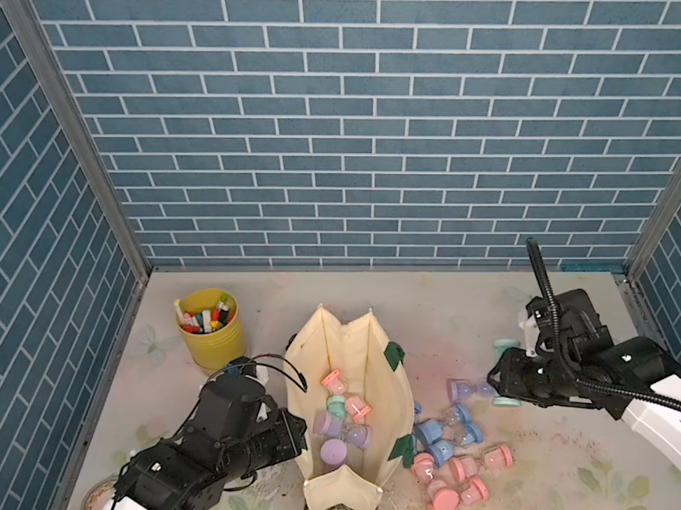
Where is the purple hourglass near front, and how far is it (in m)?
(359, 434), 0.914 m
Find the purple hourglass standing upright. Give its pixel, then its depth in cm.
(333, 451), 83.1 cm
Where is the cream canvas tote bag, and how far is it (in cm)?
(352, 392), 100.3 cm
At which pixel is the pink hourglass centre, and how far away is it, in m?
(358, 409), 0.936 m
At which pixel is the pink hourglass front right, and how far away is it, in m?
(502, 454), 0.902 m
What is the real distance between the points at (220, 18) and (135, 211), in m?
0.47
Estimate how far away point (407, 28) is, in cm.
85.1
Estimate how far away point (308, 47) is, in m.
0.88
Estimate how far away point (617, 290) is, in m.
1.22
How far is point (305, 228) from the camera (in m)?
1.18
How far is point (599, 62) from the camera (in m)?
0.90
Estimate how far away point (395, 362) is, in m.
0.81
